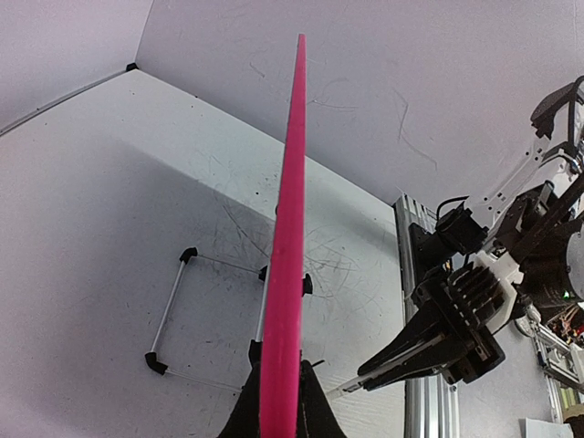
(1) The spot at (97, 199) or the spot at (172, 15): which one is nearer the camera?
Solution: The spot at (97, 199)
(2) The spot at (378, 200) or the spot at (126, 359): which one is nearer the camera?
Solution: The spot at (126, 359)
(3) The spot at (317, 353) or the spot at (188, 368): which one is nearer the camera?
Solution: The spot at (188, 368)
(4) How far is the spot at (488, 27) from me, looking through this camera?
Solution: 462 mm
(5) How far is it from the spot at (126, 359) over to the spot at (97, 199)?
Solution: 212 mm
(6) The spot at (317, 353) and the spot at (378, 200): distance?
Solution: 440 mm
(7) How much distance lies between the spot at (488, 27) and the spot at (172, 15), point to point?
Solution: 690 mm
